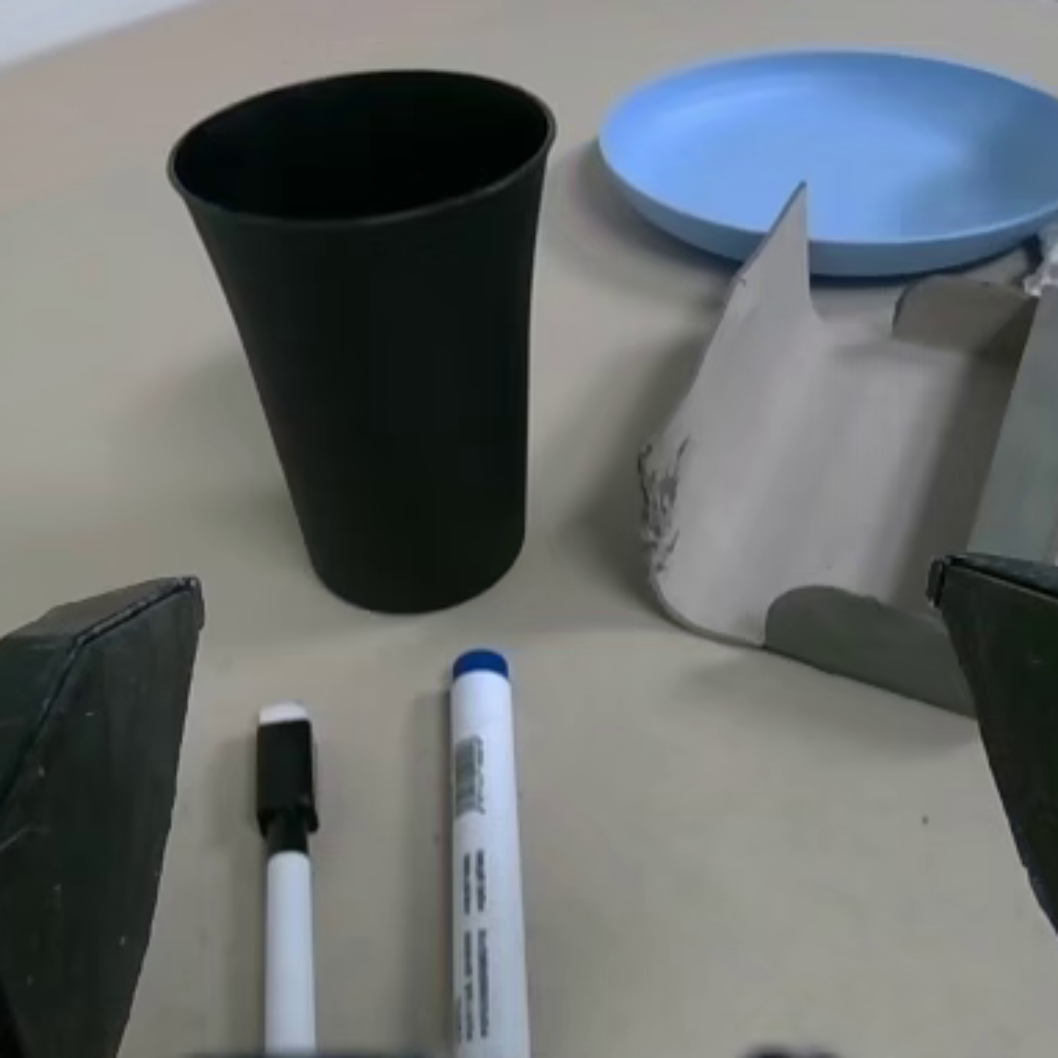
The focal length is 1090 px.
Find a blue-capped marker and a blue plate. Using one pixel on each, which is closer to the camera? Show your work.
Blue-capped marker: pixel (493, 1031), depth ≈ 17.5 cm
Blue plate: pixel (935, 161), depth ≈ 42.9 cm
Depths: 17.5 < 42.9
Answer: blue-capped marker
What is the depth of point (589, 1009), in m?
0.188
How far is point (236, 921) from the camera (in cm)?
20.5
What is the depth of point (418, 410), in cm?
22.4
